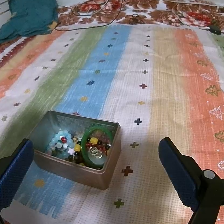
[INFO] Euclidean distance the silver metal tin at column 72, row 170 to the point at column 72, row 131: 10.6 centimetres.
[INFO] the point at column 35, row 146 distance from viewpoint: 27.1 centimetres.
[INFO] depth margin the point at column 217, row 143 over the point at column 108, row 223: 8.3 centimetres.
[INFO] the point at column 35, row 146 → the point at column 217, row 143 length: 35.0 centimetres.
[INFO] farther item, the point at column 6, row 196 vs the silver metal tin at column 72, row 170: The silver metal tin at column 72, row 170.
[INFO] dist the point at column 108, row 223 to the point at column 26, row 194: 14.5 centimetres.
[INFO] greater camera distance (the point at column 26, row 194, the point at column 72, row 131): The point at column 72, row 131.
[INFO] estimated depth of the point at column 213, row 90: 37.8 centimetres.
